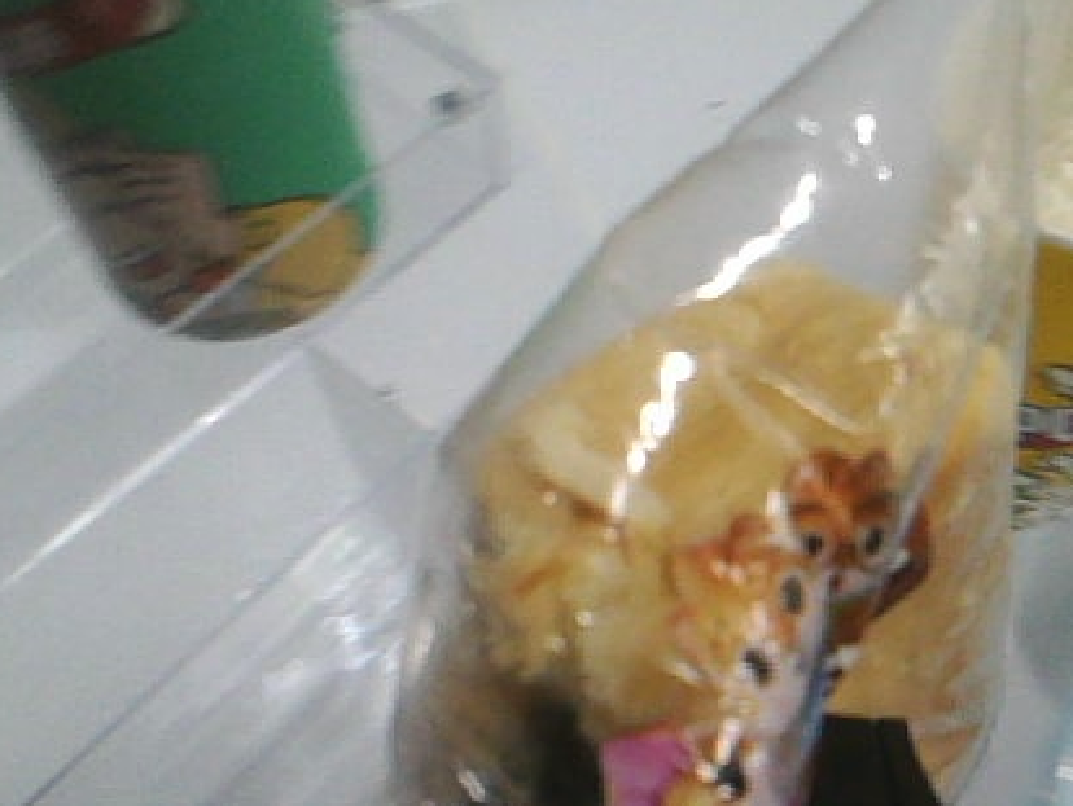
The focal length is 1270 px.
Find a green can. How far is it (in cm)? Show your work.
Location: (174, 81)
Opposite edges: (44, 156), (346, 84)
Span in the image = √((346 − 44)² + (156 − 84)²) = 310 px
Physical span ≈ 5.9 cm
Distance = focal length × physical span / span in the image = 1270 × 5.9 / 310 = 24.2 cm
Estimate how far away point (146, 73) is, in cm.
22.4
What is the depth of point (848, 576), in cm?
11.4
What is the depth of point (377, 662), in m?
0.465
